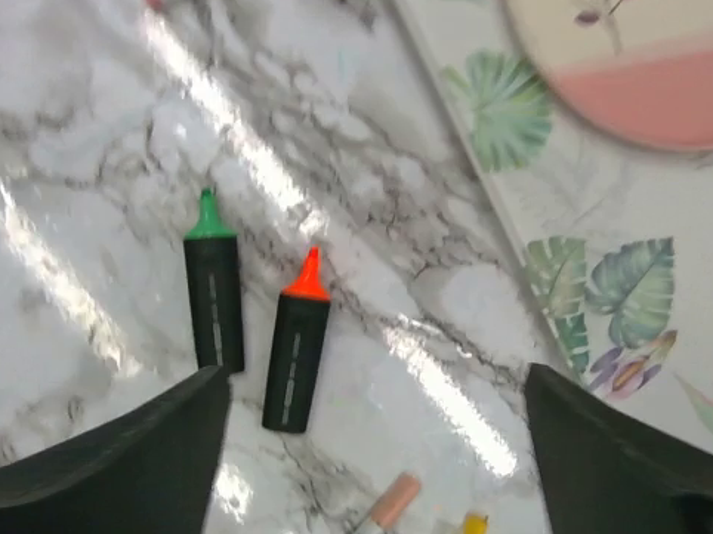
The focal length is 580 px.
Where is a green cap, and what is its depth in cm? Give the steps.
Position in the image: (209, 227)
Edge pixels: (206, 189), (210, 237)
Size in pixels = sqrt((210 - 206)^2 + (237 - 189)^2) = 48 px
Real size ≈ 2.6 cm
Depth = focal length * real size / size in pixels = 580 * 2.6 / 48 = 31.4 cm
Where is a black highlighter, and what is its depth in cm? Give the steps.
Position in the image: (301, 323)
Edge pixels: (284, 432), (312, 249)
Size in pixels = sqrt((312 - 284)^2 + (432 - 249)^2) = 185 px
Real size ≈ 9.8 cm
Depth = focal length * real size / size in pixels = 580 * 9.8 / 185 = 30.7 cm
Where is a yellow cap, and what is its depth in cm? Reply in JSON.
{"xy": [475, 522], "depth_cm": 32.3}
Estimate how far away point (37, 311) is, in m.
0.30
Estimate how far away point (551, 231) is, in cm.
33.4
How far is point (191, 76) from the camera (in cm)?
31.6
